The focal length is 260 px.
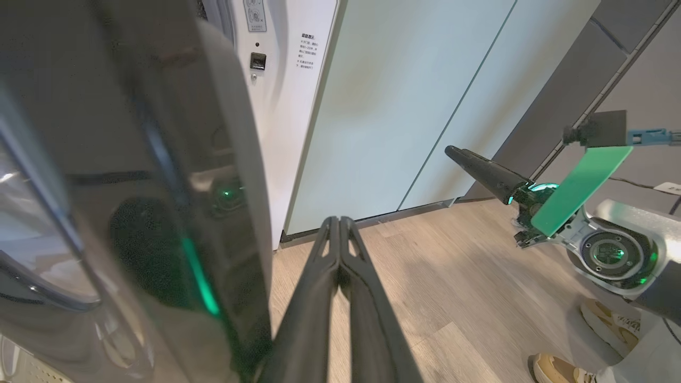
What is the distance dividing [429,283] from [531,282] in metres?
0.474

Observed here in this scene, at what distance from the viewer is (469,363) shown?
643mm

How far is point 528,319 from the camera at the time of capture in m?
0.813

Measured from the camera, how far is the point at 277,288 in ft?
2.106

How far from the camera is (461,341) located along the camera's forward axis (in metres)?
0.685

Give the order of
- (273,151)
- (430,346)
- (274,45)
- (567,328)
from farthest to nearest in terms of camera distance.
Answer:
(567,328) > (430,346) > (273,151) > (274,45)

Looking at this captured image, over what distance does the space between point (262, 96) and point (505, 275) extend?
1.027 metres

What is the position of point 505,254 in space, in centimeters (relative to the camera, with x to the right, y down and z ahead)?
(67.6, 27.6, 105.0)

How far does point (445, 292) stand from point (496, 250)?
406 mm

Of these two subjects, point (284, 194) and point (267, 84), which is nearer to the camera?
point (267, 84)

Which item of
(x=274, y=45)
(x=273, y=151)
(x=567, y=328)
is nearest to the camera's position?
(x=274, y=45)

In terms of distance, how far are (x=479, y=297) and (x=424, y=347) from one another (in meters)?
0.311

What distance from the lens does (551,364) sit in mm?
682

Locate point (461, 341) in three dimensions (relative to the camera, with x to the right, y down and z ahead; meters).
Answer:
(0.325, 0.411, 0.685)

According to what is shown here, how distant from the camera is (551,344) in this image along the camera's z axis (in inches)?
30.19

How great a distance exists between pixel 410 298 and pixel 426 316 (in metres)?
0.061

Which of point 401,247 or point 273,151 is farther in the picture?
point 401,247

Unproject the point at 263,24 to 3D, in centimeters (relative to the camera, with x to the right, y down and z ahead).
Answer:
(-9.5, -20.3, 32.1)

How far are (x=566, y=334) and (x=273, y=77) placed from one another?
114.5cm

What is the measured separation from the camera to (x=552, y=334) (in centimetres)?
79.8

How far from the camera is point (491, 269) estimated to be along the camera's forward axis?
95.2 cm

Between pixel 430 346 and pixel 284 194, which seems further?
pixel 430 346

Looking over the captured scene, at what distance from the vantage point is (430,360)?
2.005 feet
